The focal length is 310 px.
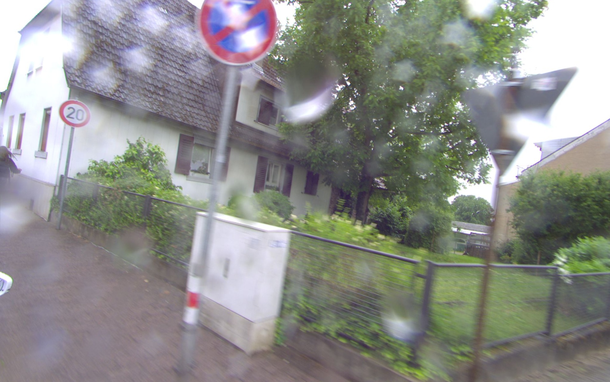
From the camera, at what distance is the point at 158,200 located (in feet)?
17.8

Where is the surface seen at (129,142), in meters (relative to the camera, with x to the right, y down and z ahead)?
(-5.22, -1.62, 9.26)

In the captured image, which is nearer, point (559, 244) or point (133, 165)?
point (133, 165)

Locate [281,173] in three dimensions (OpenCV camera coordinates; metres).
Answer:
(-1.11, -1.14, 14.30)

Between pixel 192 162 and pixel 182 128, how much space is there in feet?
4.07

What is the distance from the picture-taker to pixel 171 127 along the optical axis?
10093mm

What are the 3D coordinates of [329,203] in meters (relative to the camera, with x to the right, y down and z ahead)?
(1.30, 0.19, 17.46)

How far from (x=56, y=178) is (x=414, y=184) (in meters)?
11.2

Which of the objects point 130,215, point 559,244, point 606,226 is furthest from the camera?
point 559,244

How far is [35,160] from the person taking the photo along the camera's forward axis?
31.9 ft

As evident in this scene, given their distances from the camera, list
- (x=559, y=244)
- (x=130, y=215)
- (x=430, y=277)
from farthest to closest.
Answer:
(x=559, y=244) → (x=430, y=277) → (x=130, y=215)

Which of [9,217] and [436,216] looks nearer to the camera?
[9,217]

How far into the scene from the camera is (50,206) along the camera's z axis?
7.93 metres

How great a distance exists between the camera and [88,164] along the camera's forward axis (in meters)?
8.41

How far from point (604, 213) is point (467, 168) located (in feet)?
18.5

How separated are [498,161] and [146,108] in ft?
31.2

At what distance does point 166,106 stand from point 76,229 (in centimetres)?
475

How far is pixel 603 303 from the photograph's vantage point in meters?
5.29

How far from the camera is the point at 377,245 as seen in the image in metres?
13.8

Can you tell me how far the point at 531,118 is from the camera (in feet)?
7.51

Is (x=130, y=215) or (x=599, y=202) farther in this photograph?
(x=599, y=202)

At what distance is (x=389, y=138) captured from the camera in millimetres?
11230

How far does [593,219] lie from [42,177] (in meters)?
20.2
